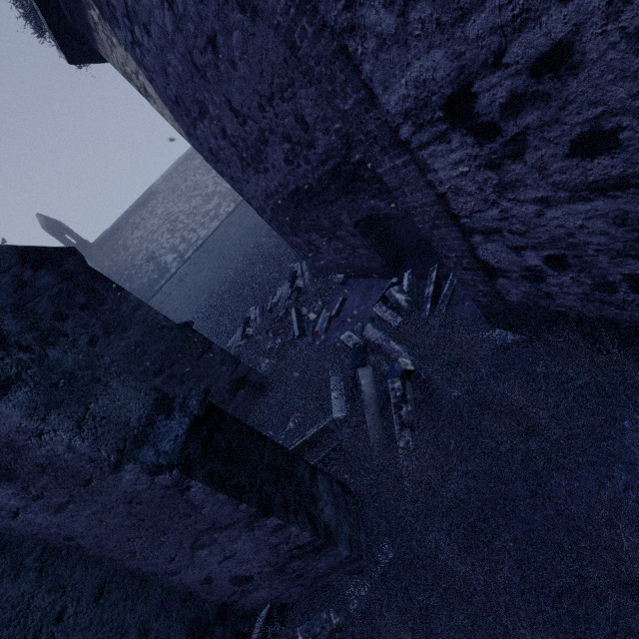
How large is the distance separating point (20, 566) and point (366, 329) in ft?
13.0

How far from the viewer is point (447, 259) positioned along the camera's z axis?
3.04 metres

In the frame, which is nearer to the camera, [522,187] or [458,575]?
[522,187]

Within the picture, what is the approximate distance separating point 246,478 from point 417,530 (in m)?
1.43

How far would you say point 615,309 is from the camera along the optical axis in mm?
2189

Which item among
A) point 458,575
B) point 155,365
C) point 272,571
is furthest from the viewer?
point 155,365

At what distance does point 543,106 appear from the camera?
4.94ft

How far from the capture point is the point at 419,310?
483 cm

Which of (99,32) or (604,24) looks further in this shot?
(99,32)

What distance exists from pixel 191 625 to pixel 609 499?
10.7 ft

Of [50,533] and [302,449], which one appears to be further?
[302,449]

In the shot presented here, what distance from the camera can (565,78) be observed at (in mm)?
1369

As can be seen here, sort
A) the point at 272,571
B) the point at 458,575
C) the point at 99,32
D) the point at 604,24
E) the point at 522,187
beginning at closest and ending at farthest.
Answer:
the point at 604,24, the point at 522,187, the point at 458,575, the point at 272,571, the point at 99,32

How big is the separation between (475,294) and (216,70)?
4.37 m

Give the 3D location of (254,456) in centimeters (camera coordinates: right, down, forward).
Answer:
(-51, 107, 249)

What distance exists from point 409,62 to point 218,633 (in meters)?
4.45

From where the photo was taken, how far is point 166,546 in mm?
2350

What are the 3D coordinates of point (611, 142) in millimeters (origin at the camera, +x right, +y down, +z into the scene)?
(1319, -801, 1443)

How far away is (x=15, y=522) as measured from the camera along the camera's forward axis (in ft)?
6.79

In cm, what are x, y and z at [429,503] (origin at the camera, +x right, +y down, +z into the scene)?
(90, 150, 261)

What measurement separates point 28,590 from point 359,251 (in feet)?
18.7

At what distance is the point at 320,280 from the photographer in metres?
7.96

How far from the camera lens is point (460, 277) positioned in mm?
3143
